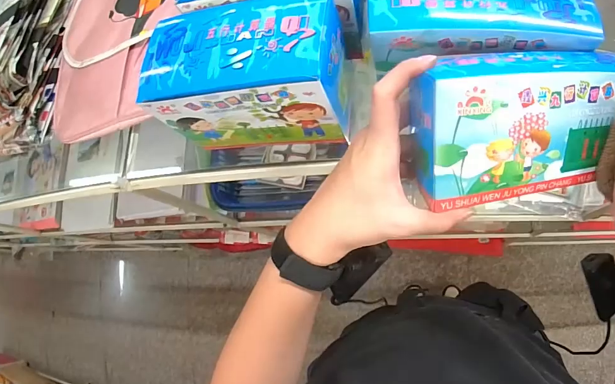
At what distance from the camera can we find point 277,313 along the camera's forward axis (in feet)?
1.031

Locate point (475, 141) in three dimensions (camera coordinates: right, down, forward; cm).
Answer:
(11.3, -3.7, 24.8)

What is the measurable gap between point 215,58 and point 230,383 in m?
0.284

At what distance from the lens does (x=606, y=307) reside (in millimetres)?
286

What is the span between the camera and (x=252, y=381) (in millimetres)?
323

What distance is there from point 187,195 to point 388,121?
62.7 cm

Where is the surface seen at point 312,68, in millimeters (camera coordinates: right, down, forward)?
(0, -85, 261)

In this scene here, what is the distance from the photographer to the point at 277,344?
32.0 centimetres

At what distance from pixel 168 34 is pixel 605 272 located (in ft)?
1.459

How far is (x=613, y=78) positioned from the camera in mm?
225

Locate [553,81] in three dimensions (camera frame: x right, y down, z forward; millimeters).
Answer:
(165, -84, 227)

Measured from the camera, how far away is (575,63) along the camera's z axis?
0.231 meters

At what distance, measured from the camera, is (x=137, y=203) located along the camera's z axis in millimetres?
846

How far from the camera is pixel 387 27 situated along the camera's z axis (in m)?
0.290

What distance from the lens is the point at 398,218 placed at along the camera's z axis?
0.283 meters

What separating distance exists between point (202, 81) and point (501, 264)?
141.5cm
